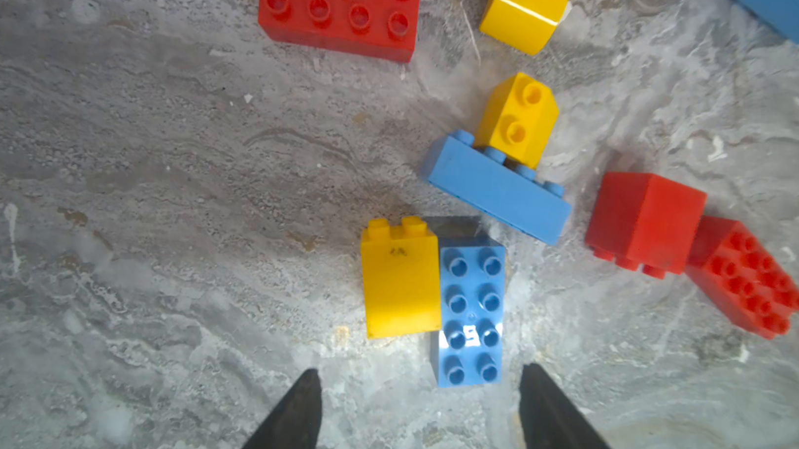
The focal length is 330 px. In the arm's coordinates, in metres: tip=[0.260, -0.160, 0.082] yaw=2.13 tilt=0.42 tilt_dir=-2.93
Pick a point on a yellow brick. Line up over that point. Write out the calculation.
Yellow brick: at (399, 281)
Spot straight below the gripper: (401, 318)
Offset right in the picture: about 0.000 m
Offset up in the picture: about 0.014 m
Picture right, in the arm's axes = (cos(yaw), sin(yaw)) = (cos(2.13), sin(2.13)) = (-0.531, 0.848)
Picture up, in the arm's axes = (-sin(yaw), cos(yaw)) = (-0.848, -0.531)
Move = offset right * picture right + offset up * picture up = 0.000 * (-0.531, 0.848) + 0.014 * (-0.848, -0.531) = (-0.012, -0.007) m
Goal = tip + move = (0.260, -0.160) + (-0.012, -0.007) = (0.248, -0.167) m
Distance to move = sqrt((-0.012)^2 + (-0.007)^2) = 0.014 m
Lined up already (within 0.02 m)? 0.014 < 0.02, so yes
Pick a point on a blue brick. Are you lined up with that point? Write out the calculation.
Blue brick: at (471, 308)
Spot straight below the gripper: (401, 318)
Offset right in the picture: about 0.034 m
Offset up in the picture: about -0.004 m
Picture right, in the arm's axes = (cos(yaw), sin(yaw)) = (cos(2.13), sin(2.13)) = (-0.531, 0.848)
Picture up, in the arm's axes = (-sin(yaw), cos(yaw)) = (-0.848, -0.531)
Move = offset right * picture right + offset up * picture up = 0.034 * (-0.531, 0.848) + (-0.004) * (-0.848, -0.531) = (-0.015, 0.031) m
Goal = tip + move = (0.260, -0.160) + (-0.015, 0.031) = (0.245, -0.129) m
Distance to move = sqrt((-0.015)^2 + 0.031^2) = 0.034 m
Lined up (within 0.02 m)? 0.034 >= 0.02, so no
